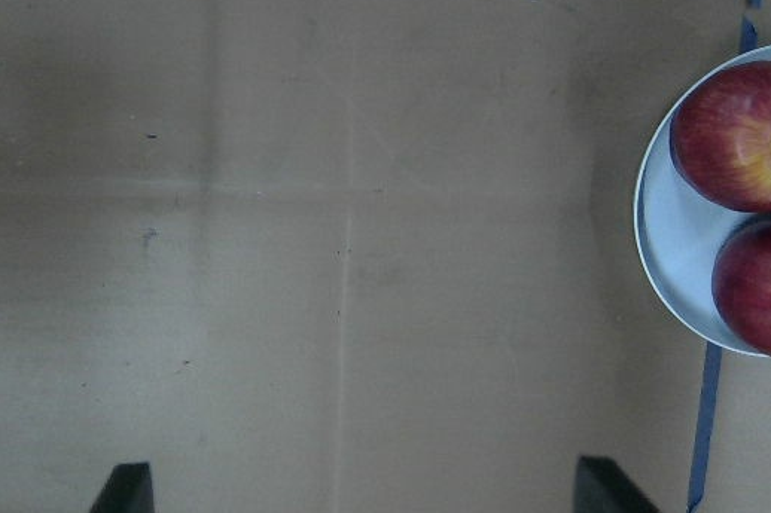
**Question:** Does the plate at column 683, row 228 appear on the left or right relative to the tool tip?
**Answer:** Right

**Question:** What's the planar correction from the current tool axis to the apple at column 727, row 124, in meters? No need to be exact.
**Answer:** Right 0.20 meters; up 0.09 meters

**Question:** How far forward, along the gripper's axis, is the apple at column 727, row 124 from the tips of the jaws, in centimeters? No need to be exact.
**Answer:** Approx. 20 centimeters

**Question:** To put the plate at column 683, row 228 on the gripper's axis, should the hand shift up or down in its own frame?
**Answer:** Up

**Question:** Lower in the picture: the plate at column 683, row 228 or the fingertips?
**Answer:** The fingertips

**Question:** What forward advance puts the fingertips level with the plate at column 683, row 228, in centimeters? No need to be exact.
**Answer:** Approx. 26 centimeters

